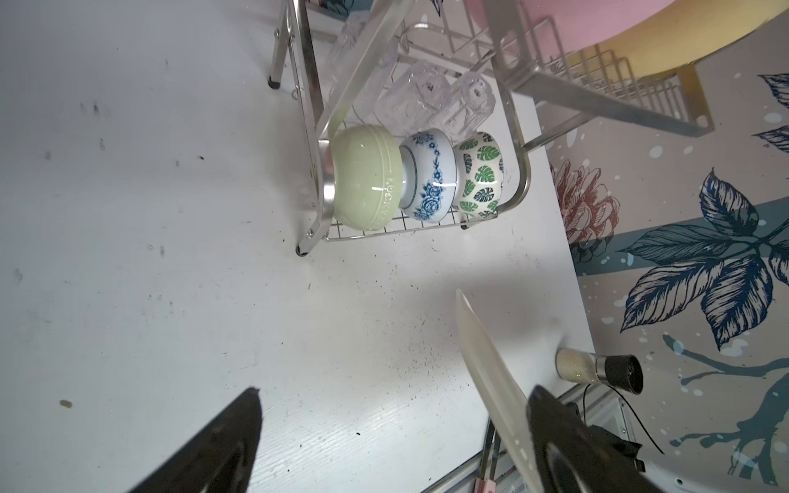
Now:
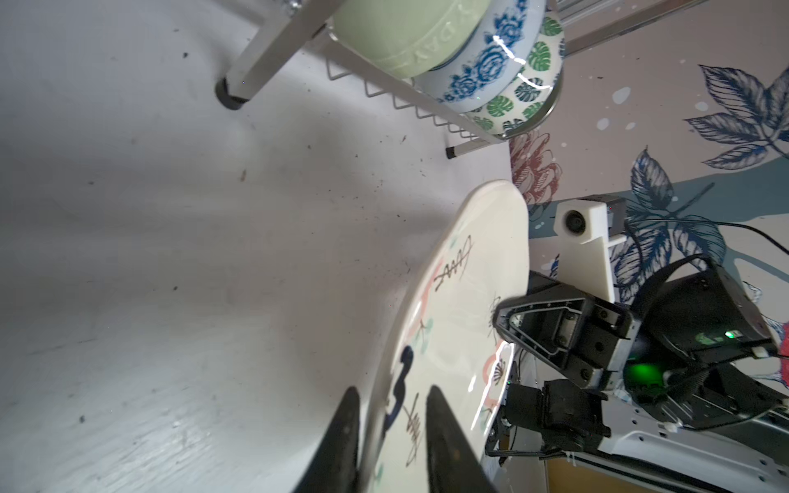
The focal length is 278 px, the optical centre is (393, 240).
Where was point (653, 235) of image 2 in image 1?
[742, 265]
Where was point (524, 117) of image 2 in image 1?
[490, 209]
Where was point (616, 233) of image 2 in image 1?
moved
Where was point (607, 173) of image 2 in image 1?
[672, 201]
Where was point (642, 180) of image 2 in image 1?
[714, 205]
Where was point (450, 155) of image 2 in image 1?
[464, 227]
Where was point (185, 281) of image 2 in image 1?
[286, 339]
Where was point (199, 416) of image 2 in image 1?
[292, 401]
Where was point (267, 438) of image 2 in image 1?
[324, 419]
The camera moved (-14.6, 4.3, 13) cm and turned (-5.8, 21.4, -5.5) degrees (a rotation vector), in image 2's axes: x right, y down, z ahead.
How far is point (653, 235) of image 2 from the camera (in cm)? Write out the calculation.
In image 1: (742, 265)
Lens distortion: small
Corrected for the turn = (742, 265) rotated by (5.8, -21.4, 5.5) degrees = (551, 253)
Shift in x = 551 - 653 = -102 px
Pixels from centre = 551 - 393 = 158 px
Depth = (focal length · move right - pixels from centre · move ahead) / shift = (278 · (-14.6) - 158 · 13) / (-102) = (-4058.8 - 2054) / (-102) = -6112.8 / (-102) = 59.9 cm
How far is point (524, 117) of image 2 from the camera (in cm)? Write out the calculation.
In image 1: (490, 209)
Lens distortion: small, but non-square pixels can throw off triangulation
Estimated depth ≈ 29.1 cm
